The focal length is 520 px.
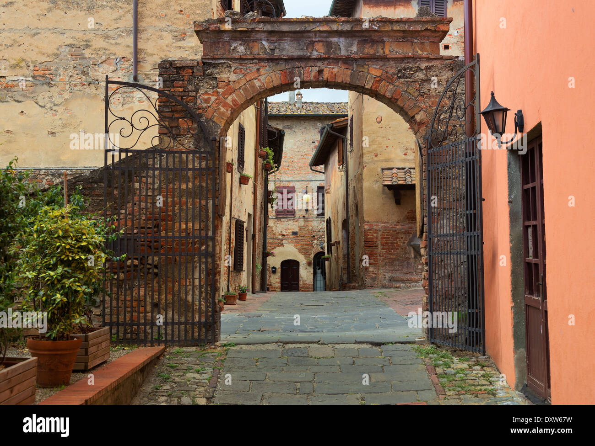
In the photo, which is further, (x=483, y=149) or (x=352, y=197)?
(x=352, y=197)

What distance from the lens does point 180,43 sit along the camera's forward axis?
12.3m

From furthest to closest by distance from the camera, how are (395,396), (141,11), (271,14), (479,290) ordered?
(271,14) → (141,11) → (479,290) → (395,396)

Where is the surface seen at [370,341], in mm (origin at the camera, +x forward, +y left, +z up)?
(6680, -925, -1508)

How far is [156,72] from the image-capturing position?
12070 mm

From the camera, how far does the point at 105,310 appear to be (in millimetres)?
6695

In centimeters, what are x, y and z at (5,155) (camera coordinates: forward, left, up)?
(1185, 661, 153)

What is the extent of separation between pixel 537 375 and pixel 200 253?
4054 millimetres

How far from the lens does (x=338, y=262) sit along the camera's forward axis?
21.4 meters

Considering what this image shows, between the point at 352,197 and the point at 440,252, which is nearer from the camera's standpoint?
the point at 440,252

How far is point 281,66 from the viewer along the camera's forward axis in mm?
7184

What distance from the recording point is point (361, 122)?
52.1 feet

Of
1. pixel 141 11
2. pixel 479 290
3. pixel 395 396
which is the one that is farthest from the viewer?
pixel 141 11

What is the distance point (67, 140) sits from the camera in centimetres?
1193

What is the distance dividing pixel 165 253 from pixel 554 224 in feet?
15.0

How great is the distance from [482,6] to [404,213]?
928 cm

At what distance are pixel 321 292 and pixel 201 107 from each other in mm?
9327

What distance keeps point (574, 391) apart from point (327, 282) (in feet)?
73.6

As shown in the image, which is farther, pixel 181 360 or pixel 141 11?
pixel 141 11

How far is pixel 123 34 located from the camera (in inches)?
480

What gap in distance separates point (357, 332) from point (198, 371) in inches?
106

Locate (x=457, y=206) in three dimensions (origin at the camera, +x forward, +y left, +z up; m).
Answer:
(6.54, -1.99, 0.21)

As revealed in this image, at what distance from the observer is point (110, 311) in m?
6.53
